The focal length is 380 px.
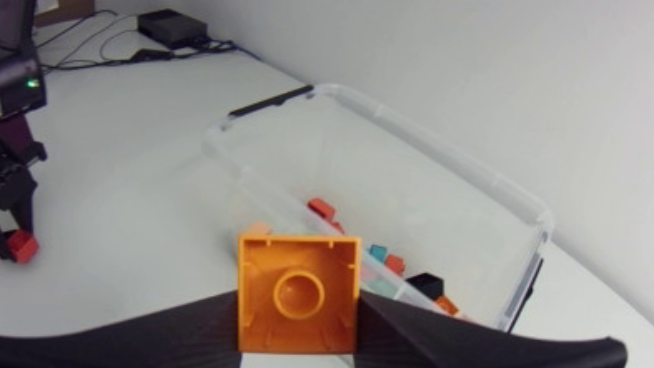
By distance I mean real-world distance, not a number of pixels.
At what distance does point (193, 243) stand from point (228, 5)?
740mm

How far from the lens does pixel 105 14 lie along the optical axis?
1.160m

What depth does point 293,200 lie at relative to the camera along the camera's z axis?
267mm

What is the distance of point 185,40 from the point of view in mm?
907

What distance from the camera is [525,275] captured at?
0.253m

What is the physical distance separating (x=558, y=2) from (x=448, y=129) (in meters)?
0.297

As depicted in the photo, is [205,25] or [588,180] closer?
[588,180]

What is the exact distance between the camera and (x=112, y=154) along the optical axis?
0.539 m

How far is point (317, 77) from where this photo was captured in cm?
80.7

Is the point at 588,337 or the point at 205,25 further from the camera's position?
the point at 205,25

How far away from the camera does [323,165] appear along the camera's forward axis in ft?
1.523

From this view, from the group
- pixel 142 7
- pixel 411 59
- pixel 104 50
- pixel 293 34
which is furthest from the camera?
pixel 142 7

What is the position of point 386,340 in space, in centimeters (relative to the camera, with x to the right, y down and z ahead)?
(1.3, 3.2, 7.3)

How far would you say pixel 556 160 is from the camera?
517 mm

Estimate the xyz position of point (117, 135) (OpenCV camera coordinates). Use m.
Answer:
(-0.360, -0.087, 0.580)

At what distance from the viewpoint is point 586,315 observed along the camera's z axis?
437 millimetres

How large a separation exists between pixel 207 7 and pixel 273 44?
0.309m

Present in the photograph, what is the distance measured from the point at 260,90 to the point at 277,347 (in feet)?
2.380

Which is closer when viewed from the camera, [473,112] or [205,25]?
[473,112]

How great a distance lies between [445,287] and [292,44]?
2.091 feet

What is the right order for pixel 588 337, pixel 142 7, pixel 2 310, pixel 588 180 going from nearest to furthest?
1. pixel 2 310
2. pixel 588 337
3. pixel 588 180
4. pixel 142 7

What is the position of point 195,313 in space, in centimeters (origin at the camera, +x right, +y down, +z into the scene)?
(-2.8, 2.8, 7.5)

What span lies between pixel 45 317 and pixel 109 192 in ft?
0.693
